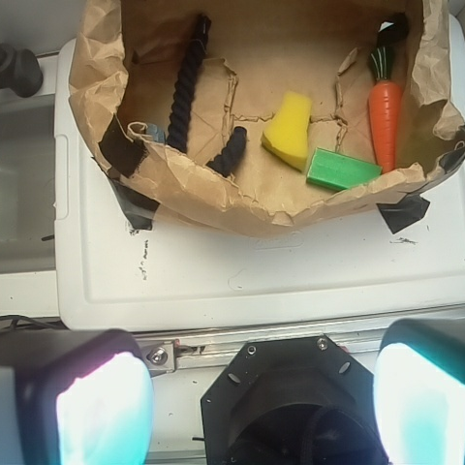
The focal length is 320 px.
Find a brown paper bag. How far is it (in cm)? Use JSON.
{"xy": [270, 47], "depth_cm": 30.1}
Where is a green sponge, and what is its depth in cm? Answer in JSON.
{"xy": [335, 171], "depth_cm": 28.0}
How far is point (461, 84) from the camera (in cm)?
29.7
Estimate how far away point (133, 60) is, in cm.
28.8
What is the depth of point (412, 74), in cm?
18.8
